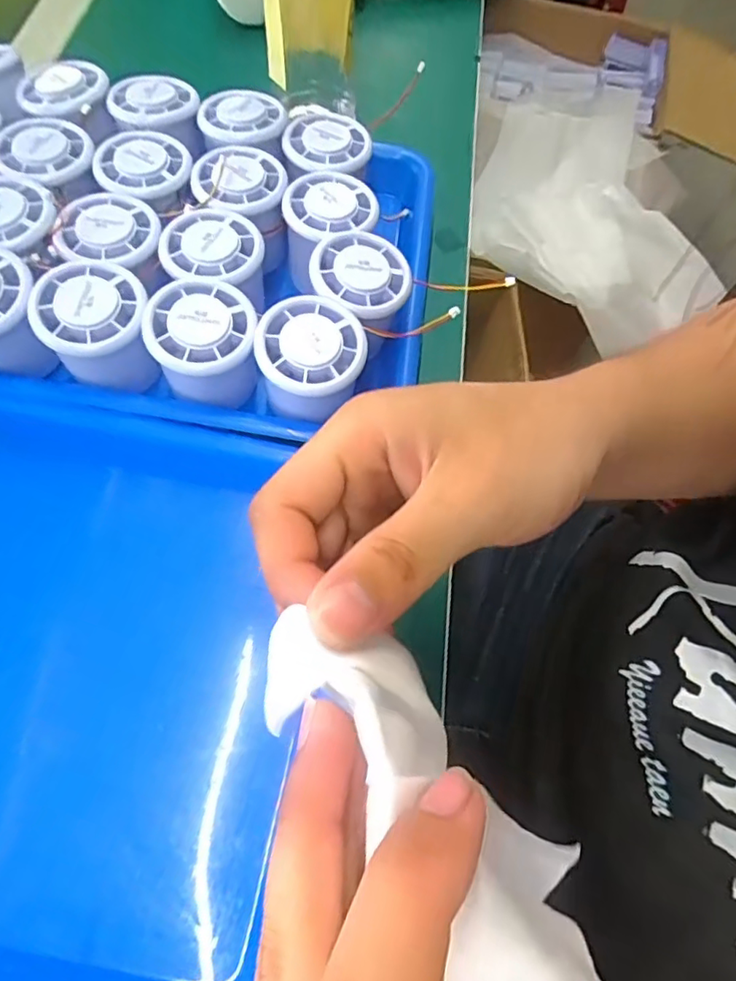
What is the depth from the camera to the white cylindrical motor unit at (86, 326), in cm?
30.2
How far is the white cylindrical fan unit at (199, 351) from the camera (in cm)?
30.4
